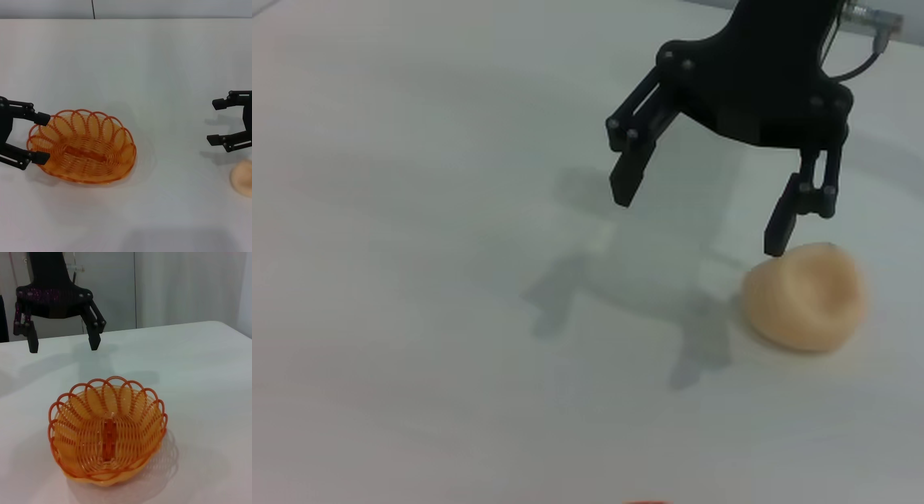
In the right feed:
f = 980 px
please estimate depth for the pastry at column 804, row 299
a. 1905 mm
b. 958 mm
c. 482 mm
c

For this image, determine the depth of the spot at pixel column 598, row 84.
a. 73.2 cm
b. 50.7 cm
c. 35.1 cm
a

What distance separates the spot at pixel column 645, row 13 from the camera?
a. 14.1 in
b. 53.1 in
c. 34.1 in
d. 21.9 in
c

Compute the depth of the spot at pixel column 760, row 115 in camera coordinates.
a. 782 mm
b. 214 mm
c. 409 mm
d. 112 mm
c

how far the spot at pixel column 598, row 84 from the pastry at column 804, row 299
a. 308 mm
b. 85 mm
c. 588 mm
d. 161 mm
a

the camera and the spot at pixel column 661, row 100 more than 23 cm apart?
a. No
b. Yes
b

